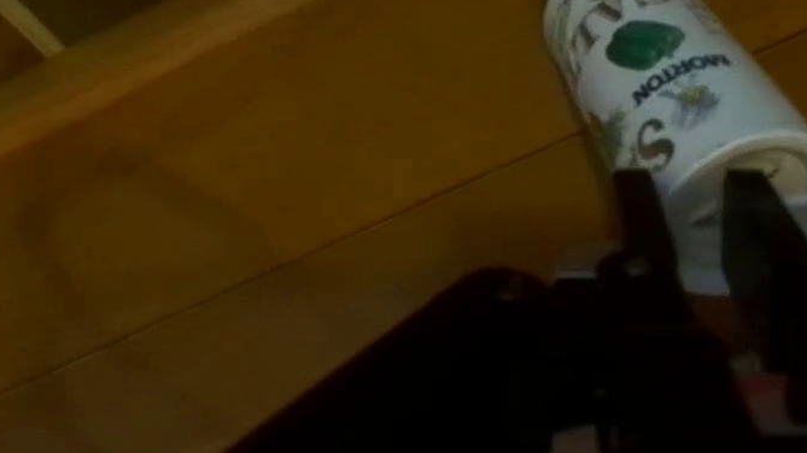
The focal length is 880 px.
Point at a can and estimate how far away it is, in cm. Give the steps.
Location: (686, 109)
Edge pixels: (604, 163), (756, 63)
Size in the image = sqrt((756 - 604)**2 + (163 - 63)**2) = 182 px
Physical size ~ 3.8 cm
Distance = focal length * physical size / size in the image = 880 * 3.8 / 182 = 18.4 cm
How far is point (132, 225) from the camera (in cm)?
27.6
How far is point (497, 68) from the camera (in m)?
0.256
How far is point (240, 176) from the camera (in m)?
0.270
